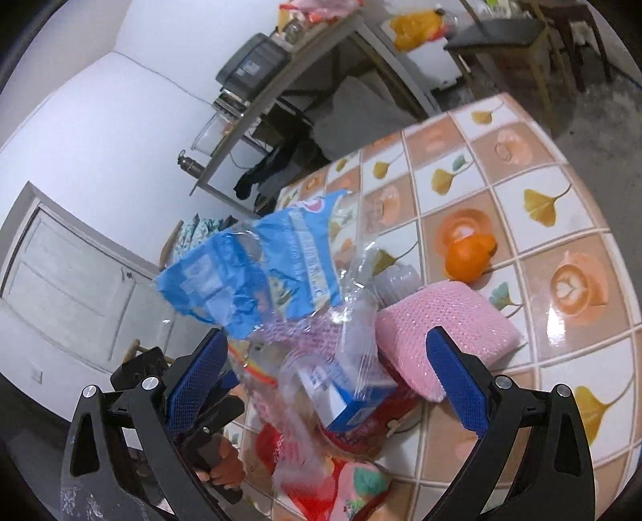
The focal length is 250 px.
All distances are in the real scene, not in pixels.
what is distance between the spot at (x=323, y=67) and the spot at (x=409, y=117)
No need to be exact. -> 72 cm
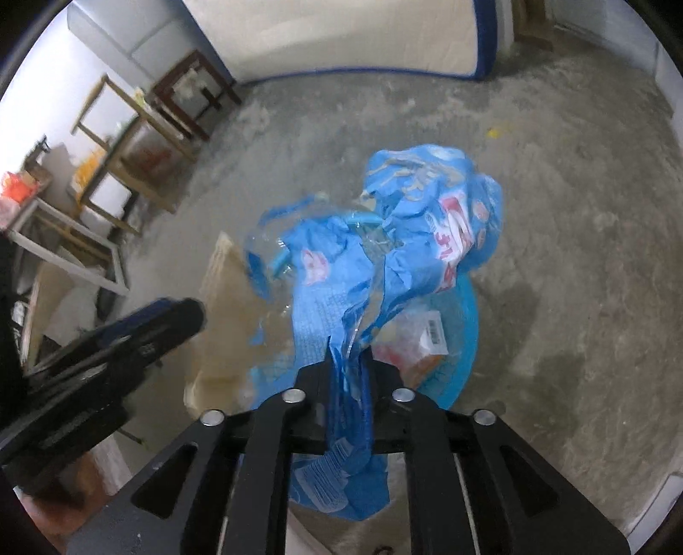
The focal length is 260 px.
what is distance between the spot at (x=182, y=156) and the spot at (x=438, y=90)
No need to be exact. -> 129 cm
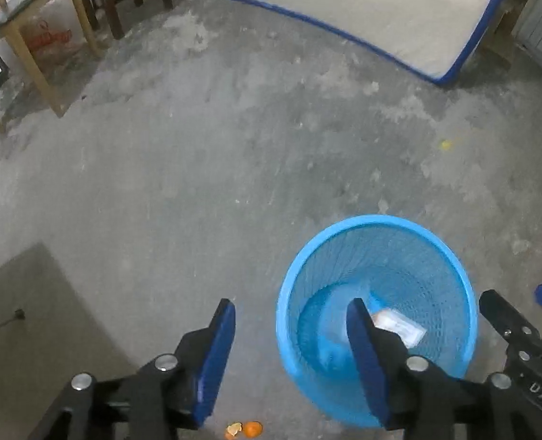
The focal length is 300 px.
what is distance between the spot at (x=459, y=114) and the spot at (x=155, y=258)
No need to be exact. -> 94 cm
